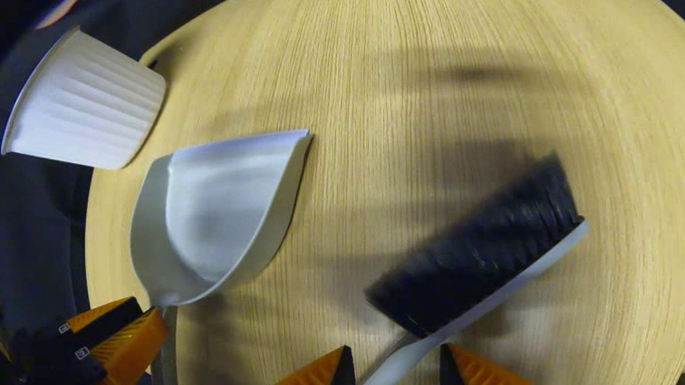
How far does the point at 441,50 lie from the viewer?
19.0cm

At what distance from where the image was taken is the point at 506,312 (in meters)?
0.14

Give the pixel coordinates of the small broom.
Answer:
(483,255)

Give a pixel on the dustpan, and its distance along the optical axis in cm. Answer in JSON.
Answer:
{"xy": [214, 218], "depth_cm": 22.5}

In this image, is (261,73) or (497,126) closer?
(497,126)

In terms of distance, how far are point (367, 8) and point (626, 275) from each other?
33.4 centimetres

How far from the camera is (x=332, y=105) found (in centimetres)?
21.2

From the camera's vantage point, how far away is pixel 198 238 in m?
0.23

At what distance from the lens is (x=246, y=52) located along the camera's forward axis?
277 millimetres

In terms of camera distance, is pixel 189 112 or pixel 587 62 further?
pixel 189 112

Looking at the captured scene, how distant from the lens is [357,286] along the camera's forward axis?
0.18m

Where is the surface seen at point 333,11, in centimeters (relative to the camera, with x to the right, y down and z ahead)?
(-1.7, -21.4, 24.5)

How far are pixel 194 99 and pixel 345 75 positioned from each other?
0.19m

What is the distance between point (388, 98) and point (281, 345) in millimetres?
226

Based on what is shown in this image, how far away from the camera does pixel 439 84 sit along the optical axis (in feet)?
0.60

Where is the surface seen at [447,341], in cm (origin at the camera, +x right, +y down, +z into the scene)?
(6.3, 10.5, 15.0)

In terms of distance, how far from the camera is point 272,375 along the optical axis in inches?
7.49

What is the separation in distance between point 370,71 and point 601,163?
0.18m

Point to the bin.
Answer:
(84, 114)

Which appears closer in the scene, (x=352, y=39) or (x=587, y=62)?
(x=587, y=62)
